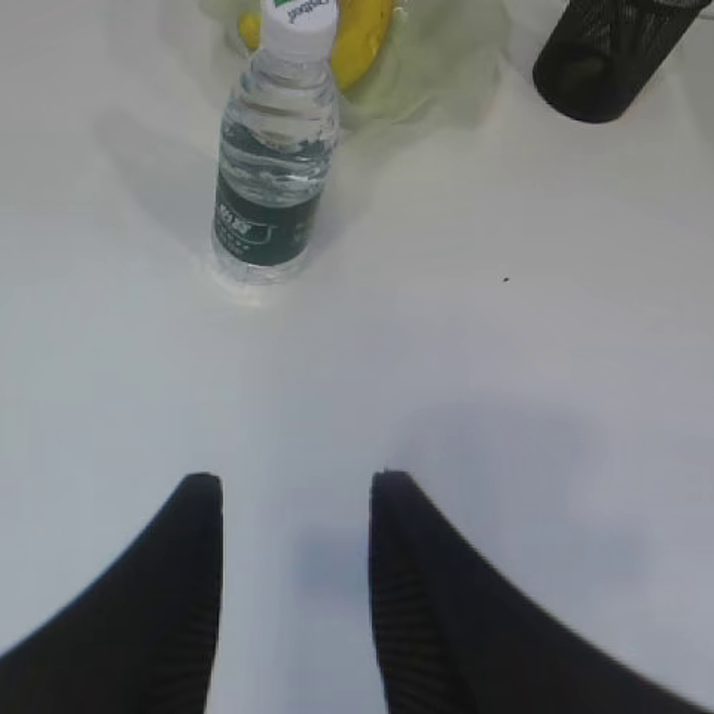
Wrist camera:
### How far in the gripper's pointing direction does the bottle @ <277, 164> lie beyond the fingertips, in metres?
About 0.256 m.

